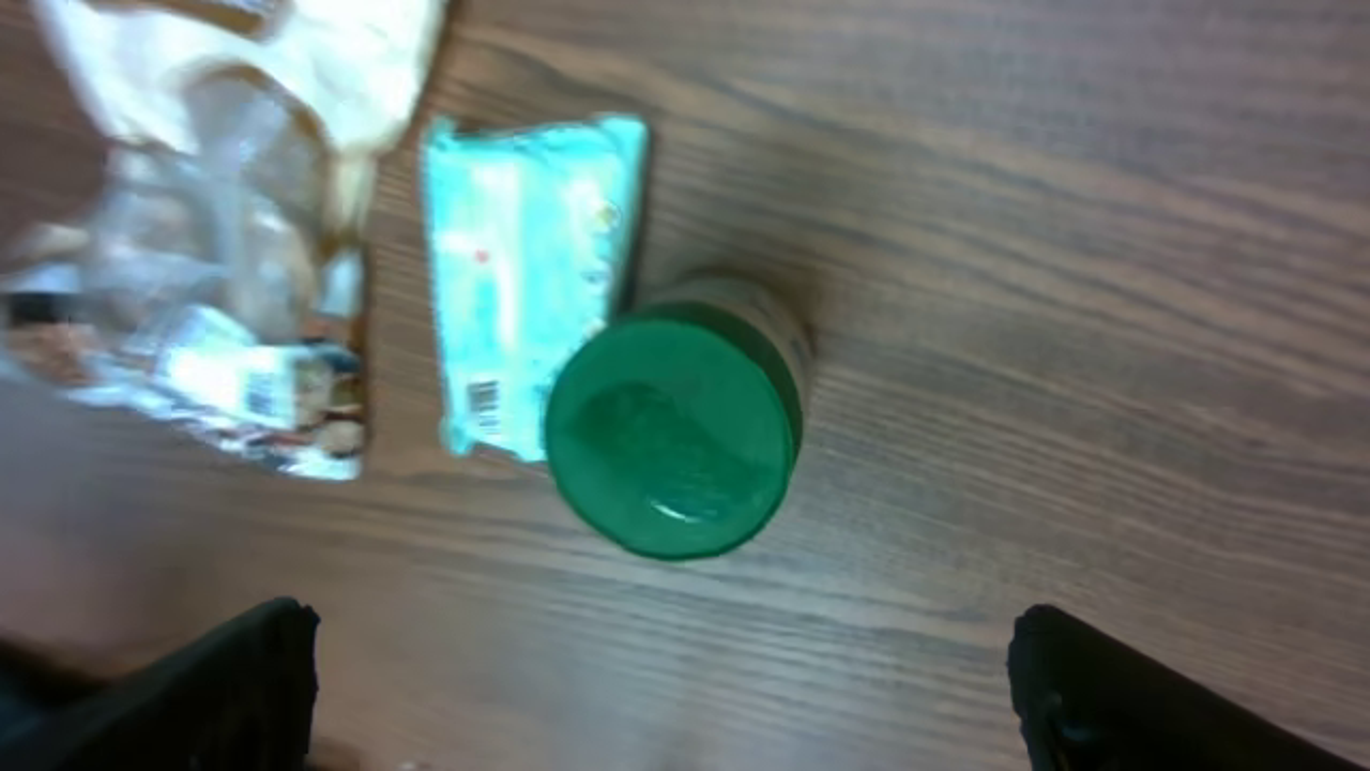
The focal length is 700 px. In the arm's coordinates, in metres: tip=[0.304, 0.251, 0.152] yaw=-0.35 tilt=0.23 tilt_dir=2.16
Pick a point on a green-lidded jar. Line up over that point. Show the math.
Green-lidded jar: pixel (673, 435)
Going straight down, the gripper lands at: (741, 437)
Offset right in the picture ≈ -0.017 m
Offset up in the picture ≈ -0.001 m
Picture right, in the arm's axes = (cos(yaw), sin(yaw)) = (cos(-0.35), sin(-0.35)) = (0.939, -0.343)
Picture up, in the arm's axes = (-sin(yaw), cos(yaw)) = (0.343, 0.939)
Move = offset right × picture right + offset up × picture up = -0.017 × (0.939, -0.343) + (-0.001) × (0.343, 0.939) = (-0.016, 0.005) m
Target = tip + move = (0.304, 0.251) + (-0.016, 0.005) = (0.288, 0.256) m
Distance to move = √((-0.016)² + 0.005²) = 0.017 m
Already lined up (within 0.02 m)? 0.017 < 0.02, so yes
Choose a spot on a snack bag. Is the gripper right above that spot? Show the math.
Snack bag: pixel (193, 322)
Going straight down, the gripper lands at: (741, 437)
Offset right in the picture ≈ -0.215 m
Offset up in the picture ≈ 0.008 m
Picture right, in the arm's axes = (cos(yaw), sin(yaw)) = (cos(-0.35), sin(-0.35)) = (0.939, -0.343)
Picture up, in the arm's axes = (-sin(yaw), cos(yaw)) = (0.343, 0.939)
Move = offset right × picture right + offset up × picture up = -0.215 × (0.939, -0.343) + 0.008 × (0.343, 0.939) = (-0.199, 0.081) m
Target = tip + move = (0.304, 0.251) + (-0.199, 0.081) = (0.105, 0.332) m
Distance to move = √((-0.199)² + 0.081²) = 0.215 m
Lined up (within 0.02 m)? 0.215 ≥ 0.02, so no
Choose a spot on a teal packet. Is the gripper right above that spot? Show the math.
Teal packet: pixel (525, 279)
Going straight down, the gripper lands at: (741, 437)
Offset right in the picture ≈ -0.080 m
Offset up in the picture ≈ 0.027 m
Picture right, in the arm's axes = (cos(yaw), sin(yaw)) = (cos(-0.35), sin(-0.35)) = (0.939, -0.343)
Picture up, in the arm's axes = (-sin(yaw), cos(yaw)) = (0.343, 0.939)
Move = offset right × picture right + offset up × picture up = -0.080 × (0.939, -0.343) + 0.027 × (0.343, 0.939) = (-0.066, 0.053) m
Target = tip + move = (0.304, 0.251) + (-0.066, 0.053) = (0.238, 0.304) m
Distance to move = √((-0.066)² + 0.053²) = 0.085 m
Lined up (within 0.02 m)? 0.085 ≥ 0.02, so no
